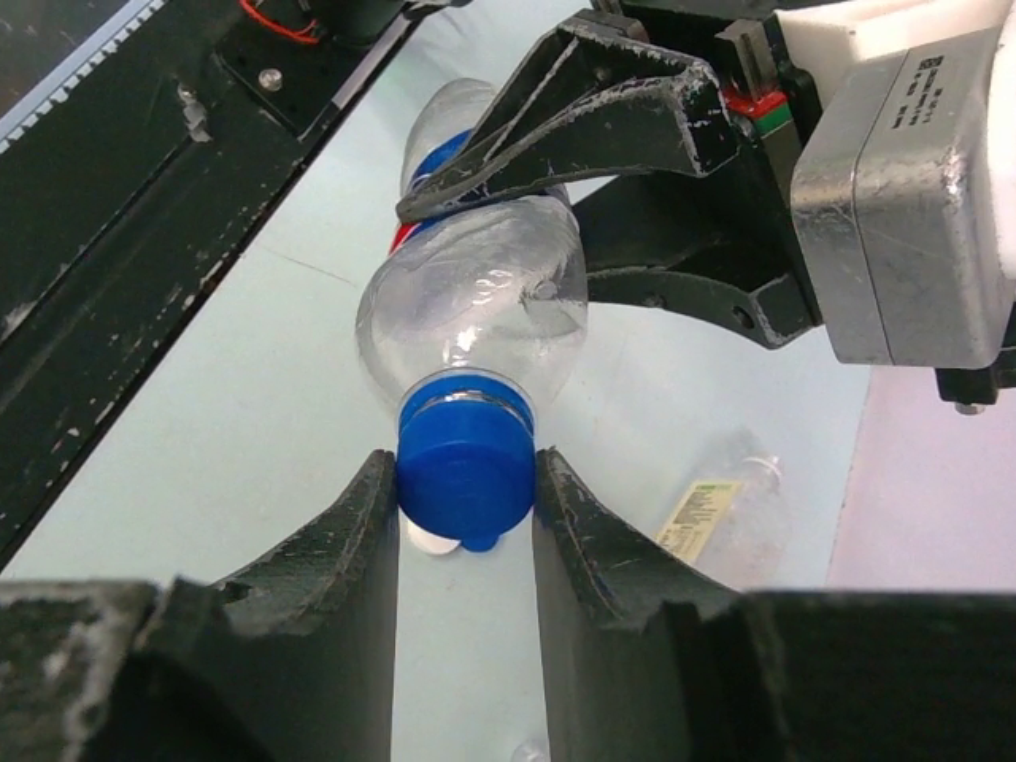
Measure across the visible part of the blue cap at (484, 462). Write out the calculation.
Physical span ≈ 2.7 cm
Opposite edges: (397, 462), (534, 462)
Apparent span = 534 - 397 = 137 px
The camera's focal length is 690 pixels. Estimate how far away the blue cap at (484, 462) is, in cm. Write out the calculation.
Distance from the camera = focal length * physical span / apparent span = 690 * 2.7 / 137 = 13.6 cm
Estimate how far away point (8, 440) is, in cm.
33.9
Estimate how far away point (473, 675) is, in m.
0.485
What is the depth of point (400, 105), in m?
0.504
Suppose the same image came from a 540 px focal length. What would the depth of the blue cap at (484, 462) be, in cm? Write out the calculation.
Distance from the camera = focal length * physical span / apparent span = 540 * 2.7 / 137 = 10.6 cm
